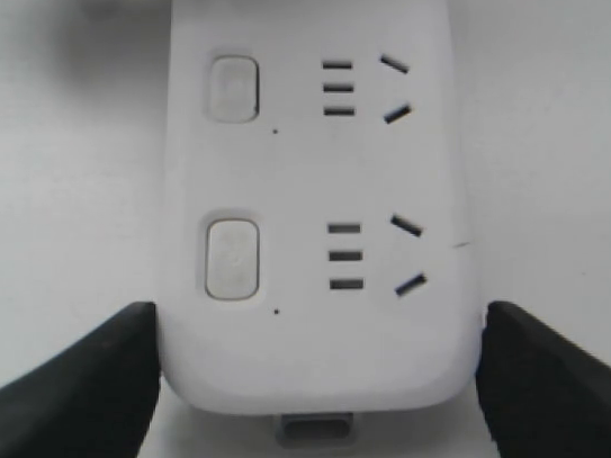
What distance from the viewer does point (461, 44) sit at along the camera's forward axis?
0.178 metres

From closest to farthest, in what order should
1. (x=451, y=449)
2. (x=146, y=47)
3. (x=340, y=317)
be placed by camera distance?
(x=340, y=317), (x=451, y=449), (x=146, y=47)

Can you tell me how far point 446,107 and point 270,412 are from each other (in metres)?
0.083

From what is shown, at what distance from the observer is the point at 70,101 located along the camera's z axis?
16.3 centimetres

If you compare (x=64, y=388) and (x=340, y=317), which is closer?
(x=64, y=388)

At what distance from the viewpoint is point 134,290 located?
0.149 m

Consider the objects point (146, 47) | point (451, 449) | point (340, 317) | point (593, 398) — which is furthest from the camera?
point (146, 47)

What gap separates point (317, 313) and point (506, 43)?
4.61 inches

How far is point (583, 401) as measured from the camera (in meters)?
0.082

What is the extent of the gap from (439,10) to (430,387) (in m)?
0.097

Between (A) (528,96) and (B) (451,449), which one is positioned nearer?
(B) (451,449)

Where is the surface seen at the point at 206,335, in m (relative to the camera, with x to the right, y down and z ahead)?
(-0.021, 0.023, 0.118)

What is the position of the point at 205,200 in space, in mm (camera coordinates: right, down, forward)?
(-23, -6, 127)

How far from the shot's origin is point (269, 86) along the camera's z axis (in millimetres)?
137

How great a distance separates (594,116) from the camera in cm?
17.4

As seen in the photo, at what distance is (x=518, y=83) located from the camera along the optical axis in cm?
17.5

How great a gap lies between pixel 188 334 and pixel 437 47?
0.309 feet

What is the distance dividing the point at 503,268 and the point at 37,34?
0.506ft

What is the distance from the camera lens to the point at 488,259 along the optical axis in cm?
15.8

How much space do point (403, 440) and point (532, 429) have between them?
0.051 meters

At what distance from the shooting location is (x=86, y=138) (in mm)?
161

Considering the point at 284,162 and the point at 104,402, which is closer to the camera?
the point at 104,402

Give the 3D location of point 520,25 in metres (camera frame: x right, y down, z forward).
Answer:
(0.071, -0.067, 0.182)
